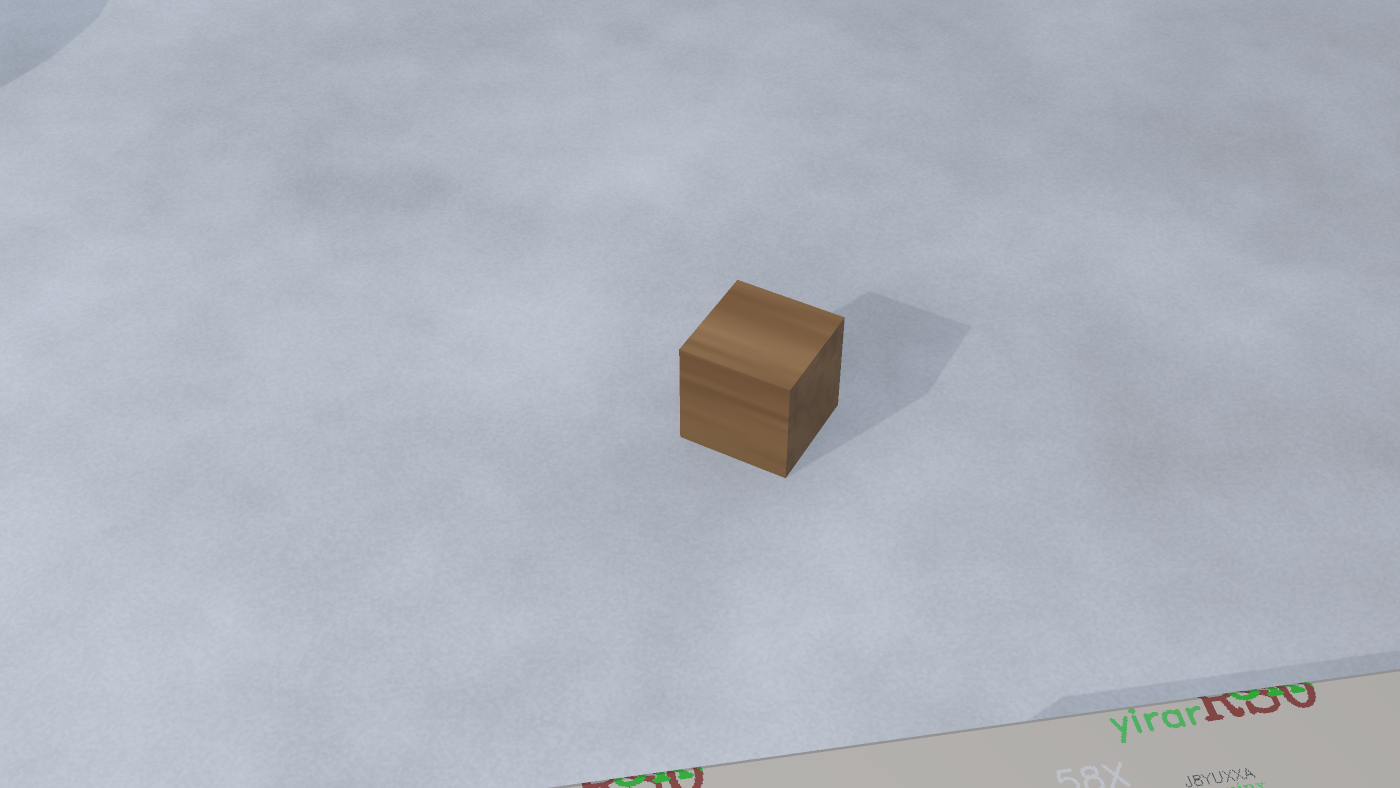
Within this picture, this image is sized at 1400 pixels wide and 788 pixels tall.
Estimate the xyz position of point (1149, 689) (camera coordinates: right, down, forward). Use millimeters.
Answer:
(73, 48, 272)

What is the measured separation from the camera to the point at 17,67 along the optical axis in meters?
0.406

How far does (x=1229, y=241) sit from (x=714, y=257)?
110 mm

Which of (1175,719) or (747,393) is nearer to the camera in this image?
(1175,719)

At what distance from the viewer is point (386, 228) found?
0.360 m

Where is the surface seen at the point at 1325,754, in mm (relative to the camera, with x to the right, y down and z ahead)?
(59, 34, 158)

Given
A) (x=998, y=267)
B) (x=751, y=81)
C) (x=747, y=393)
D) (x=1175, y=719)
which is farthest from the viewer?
(x=751, y=81)

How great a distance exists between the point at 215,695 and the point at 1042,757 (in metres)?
0.159

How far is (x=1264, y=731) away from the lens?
0.524 feet

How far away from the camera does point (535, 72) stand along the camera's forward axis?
40.4 cm

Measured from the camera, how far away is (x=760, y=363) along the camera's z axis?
0.972 feet

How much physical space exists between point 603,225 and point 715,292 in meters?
0.033

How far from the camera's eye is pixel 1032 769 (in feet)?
0.514

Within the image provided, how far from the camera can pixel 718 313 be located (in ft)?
1.004

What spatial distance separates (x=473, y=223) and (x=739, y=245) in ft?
0.189

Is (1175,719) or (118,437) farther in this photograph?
(118,437)

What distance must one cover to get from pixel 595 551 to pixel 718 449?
33mm

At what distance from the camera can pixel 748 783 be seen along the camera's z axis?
155mm

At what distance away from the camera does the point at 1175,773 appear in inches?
6.15

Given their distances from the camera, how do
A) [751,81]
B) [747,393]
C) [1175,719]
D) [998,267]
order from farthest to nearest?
[751,81], [998,267], [747,393], [1175,719]

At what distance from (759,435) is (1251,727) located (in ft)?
0.494

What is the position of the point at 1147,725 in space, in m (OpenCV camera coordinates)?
(0.043, 0.032, 0.160)

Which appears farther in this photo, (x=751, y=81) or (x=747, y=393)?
(x=751, y=81)
